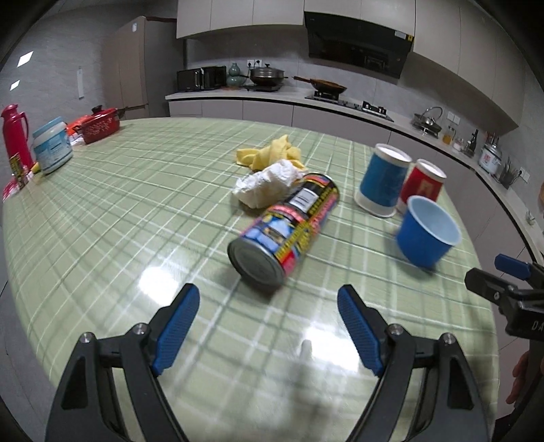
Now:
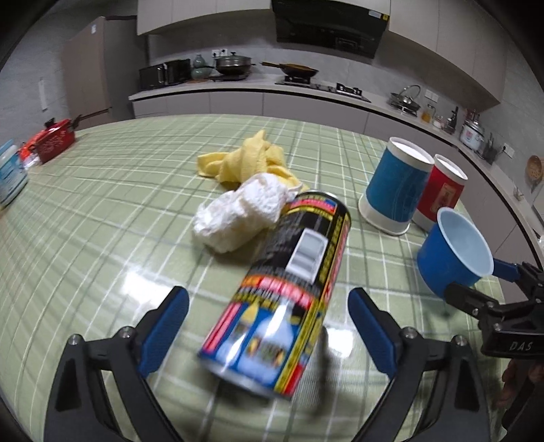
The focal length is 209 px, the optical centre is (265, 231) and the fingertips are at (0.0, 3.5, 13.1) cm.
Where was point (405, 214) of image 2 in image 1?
[387, 200]
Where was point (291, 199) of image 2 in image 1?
[300, 177]
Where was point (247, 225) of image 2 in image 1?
[270, 189]
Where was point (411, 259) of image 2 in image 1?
[391, 235]
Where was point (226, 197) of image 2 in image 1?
[257, 174]
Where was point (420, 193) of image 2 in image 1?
[398, 185]
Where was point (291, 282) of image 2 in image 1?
[291, 209]
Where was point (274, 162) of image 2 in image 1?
[293, 157]
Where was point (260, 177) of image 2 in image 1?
[281, 161]
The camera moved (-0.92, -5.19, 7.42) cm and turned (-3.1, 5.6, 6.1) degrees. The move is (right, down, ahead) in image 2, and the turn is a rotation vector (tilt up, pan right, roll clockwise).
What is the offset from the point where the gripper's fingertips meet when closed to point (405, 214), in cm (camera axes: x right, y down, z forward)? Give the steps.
Match in image 1: (387, 200)
Lens distortion: too large to triangulate
Depth by eye ≈ 17.3 cm
Right of the camera ≈ 14.0 cm
Down from the camera ≈ -1.7 cm
Offset = (right, down, depth) - fingertips = (14.0, -1.7, 17.3) - (0.0, 3.5, 13.1) = (14.0, -5.2, 4.2) cm
Between the fingers? no
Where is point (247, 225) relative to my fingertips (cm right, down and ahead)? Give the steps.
Match in image 1: (270, 189)
Lens distortion: small
With the camera's turn undone = (270, 189) rotated by (3.1, -5.6, -6.1) degrees = (244, 178)
Shift in y = 178 - 225 = -47 px
Pixels from centre = 178 - 231 = -53 px
Depth = (focal length × move down - pixels from centre × move ahead) / shift = (209 × (-5.19) - (-53) × 7.42) / (-47) = (-1084.71 - (-393.26)) / (-47) = -691.45 / (-47) = 14.7 cm
Right of the camera = (x - centre x) × depth / focal length = (247 - 265) × 14.7 / 209 = -1.3 cm
Down from the camera = (y - centre y) × depth / focal length = (225 - 231) × 14.7 / 209 = -0.4 cm
Offset = (right, down, depth) - fingertips = (-1.3, -0.4, 14.7) - (0.0, 3.5, 13.1) = (-1.3, -3.9, 1.6) cm
Between the fingers? no
